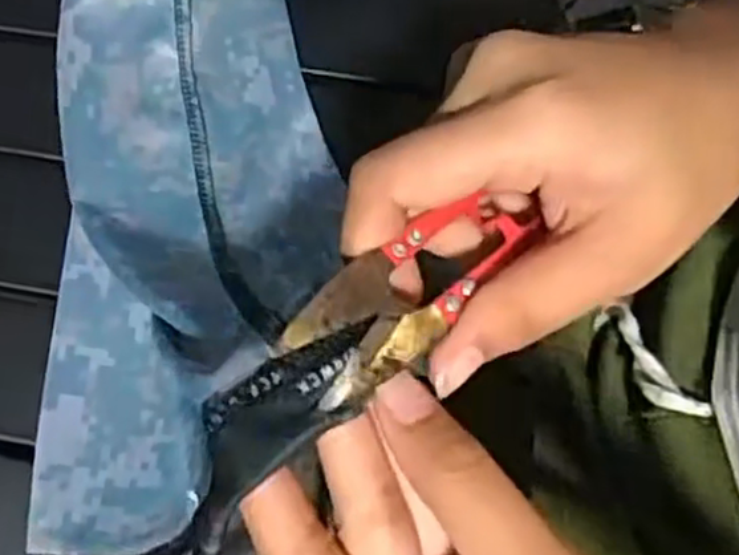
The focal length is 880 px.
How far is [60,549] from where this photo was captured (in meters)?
0.29

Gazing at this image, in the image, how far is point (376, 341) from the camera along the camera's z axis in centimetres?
21.4

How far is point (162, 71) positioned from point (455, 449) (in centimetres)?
20.7

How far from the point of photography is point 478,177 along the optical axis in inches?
8.41

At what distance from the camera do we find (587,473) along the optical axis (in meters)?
0.42

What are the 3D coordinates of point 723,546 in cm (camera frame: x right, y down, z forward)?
(14.2, 10.9, 40.8)

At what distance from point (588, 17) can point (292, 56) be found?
0.47m

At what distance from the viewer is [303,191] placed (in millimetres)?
343

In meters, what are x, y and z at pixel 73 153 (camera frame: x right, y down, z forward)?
(-0.115, -0.048, 0.326)

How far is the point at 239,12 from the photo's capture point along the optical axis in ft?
1.19

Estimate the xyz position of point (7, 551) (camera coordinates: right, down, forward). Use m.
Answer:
(-0.132, 0.100, 0.312)

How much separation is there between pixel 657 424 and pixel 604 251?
0.21 meters

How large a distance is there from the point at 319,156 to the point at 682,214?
163mm

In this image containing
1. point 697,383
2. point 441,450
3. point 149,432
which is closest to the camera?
point 441,450

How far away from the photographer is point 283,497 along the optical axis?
0.661ft

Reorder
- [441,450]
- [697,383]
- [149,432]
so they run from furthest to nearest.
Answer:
[697,383], [149,432], [441,450]

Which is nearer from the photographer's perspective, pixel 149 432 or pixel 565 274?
pixel 565 274

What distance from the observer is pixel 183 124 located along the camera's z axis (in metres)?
0.34

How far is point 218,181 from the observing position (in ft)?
1.10

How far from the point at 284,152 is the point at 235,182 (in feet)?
0.08

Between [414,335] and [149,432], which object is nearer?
[414,335]

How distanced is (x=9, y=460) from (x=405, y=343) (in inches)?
7.25
